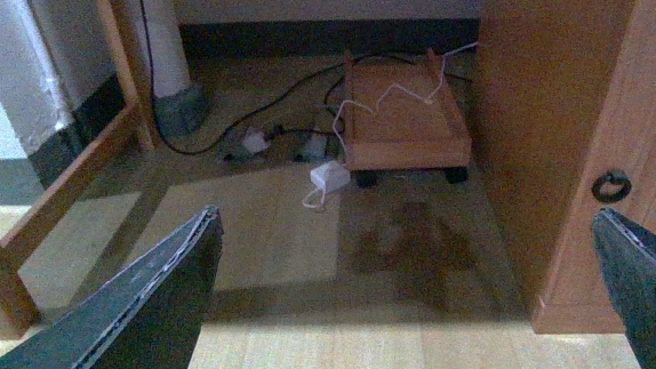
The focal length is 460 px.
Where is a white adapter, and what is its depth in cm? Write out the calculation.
Position in the image: (328, 176)
Opposite edges: (315, 184), (345, 169)
Size in the image = √((345 − 315)² + (184 − 169)²) = 34 px
Physical size ≈ 7.2 cm
Depth = focal length × physical size ÷ size in the image = 460 × 7.2 ÷ 34 = 97.4 cm
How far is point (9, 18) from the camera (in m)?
0.802
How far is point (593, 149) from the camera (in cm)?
47.3
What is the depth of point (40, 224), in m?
0.755
